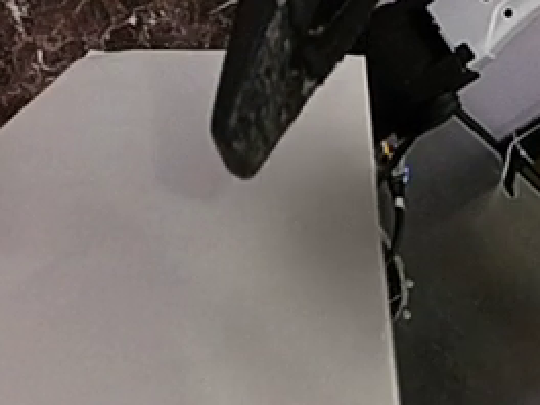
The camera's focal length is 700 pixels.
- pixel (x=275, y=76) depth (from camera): 3.5in.
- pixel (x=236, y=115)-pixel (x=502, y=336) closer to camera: Pixel (x=236, y=115).
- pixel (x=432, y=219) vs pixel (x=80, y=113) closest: Pixel (x=80, y=113).
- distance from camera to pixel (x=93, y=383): 3.1in.
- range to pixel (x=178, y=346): 3.4in.
